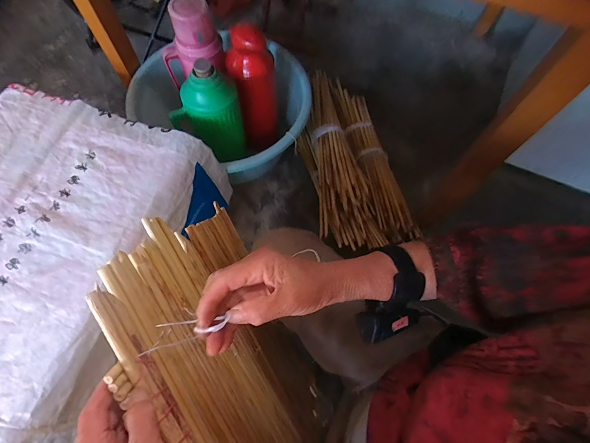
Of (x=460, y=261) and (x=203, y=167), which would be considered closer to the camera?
(x=460, y=261)

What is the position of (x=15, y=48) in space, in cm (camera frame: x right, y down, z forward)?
(-98.0, -60.6, 107.4)

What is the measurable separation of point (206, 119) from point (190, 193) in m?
0.19

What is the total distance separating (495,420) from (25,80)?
1.46 meters

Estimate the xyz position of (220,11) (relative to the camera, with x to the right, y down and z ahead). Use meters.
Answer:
(-0.286, -0.808, 1.177)

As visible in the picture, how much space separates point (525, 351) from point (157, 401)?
0.30 meters

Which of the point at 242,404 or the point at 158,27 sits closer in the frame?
the point at 242,404

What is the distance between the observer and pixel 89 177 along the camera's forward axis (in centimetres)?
57.4

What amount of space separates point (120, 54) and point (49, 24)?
668 mm

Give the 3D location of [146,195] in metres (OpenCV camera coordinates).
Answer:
(-0.273, -0.047, 0.560)

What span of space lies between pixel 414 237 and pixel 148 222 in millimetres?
598

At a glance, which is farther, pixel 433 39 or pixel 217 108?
pixel 433 39

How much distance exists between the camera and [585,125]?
54.3cm

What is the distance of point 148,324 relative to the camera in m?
0.29

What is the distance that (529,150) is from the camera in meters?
0.72

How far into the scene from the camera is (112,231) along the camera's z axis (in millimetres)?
531

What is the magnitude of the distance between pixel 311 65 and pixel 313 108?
468 mm

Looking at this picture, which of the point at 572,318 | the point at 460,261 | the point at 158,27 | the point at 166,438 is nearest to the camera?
the point at 572,318

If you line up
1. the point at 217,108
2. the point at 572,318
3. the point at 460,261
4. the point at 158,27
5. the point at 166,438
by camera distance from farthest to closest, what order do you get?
the point at 158,27, the point at 217,108, the point at 460,261, the point at 166,438, the point at 572,318

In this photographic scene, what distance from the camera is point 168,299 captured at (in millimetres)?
341

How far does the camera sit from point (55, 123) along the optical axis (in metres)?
0.61

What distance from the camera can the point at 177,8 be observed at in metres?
0.67

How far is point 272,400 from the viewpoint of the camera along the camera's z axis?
46.5cm
